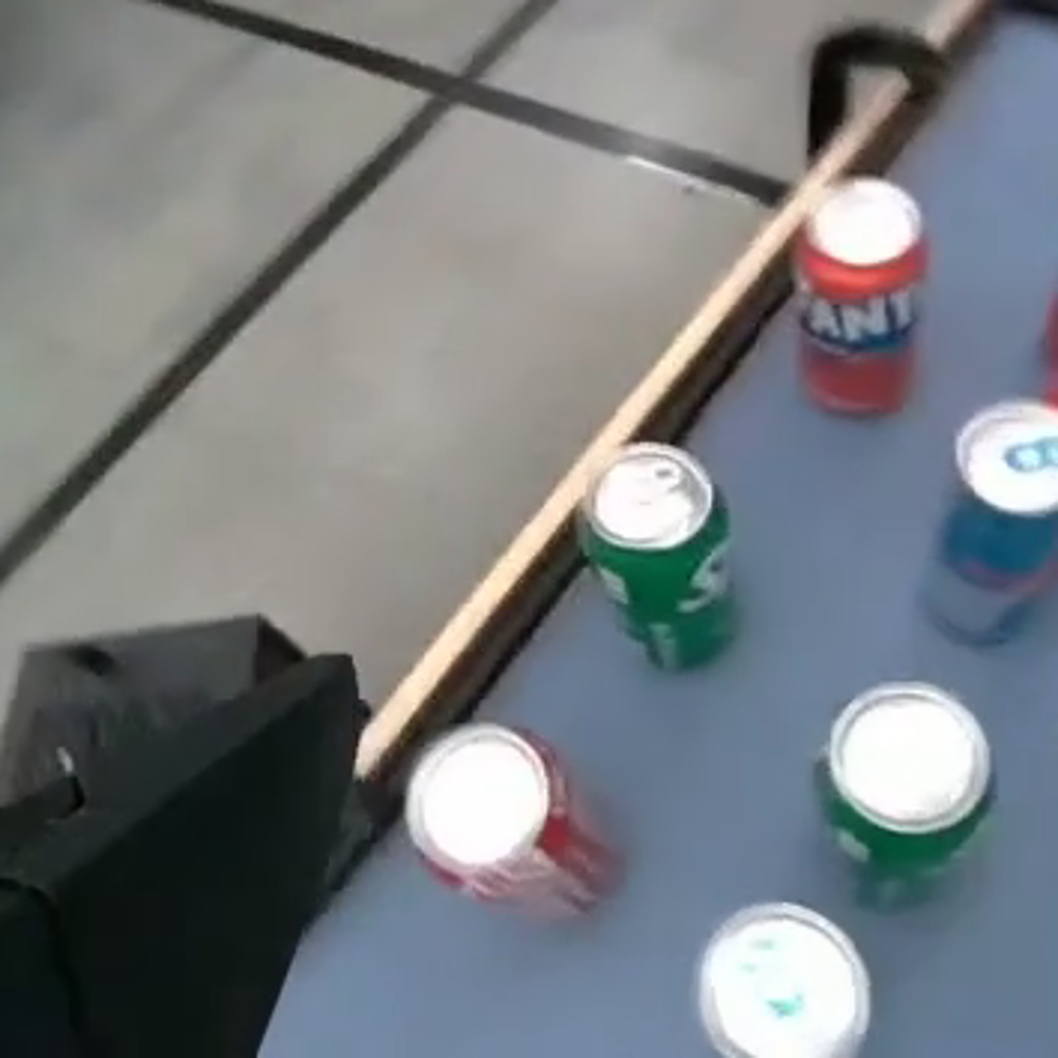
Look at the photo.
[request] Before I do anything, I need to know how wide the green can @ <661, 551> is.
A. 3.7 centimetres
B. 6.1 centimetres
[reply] B
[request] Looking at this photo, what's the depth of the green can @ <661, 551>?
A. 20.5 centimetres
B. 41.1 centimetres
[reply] B
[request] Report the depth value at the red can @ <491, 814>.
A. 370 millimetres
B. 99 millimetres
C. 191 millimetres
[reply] A
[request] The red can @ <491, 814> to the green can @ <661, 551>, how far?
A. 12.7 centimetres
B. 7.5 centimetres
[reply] A
